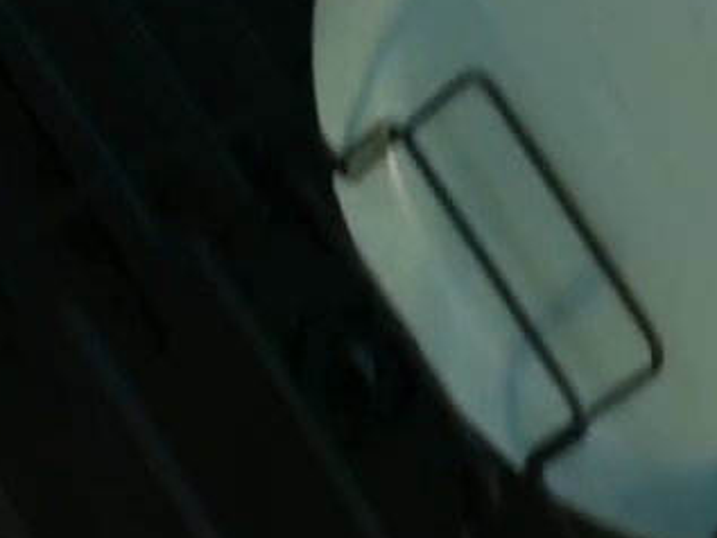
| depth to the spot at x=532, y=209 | 41.4cm |
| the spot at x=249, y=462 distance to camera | 40.0cm |
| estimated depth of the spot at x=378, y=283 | 43.4cm |
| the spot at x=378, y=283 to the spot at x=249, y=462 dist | 7.2cm |
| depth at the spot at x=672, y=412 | 39.3cm |
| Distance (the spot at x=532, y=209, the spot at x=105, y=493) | 14.9cm |
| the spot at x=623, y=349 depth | 40.2cm |
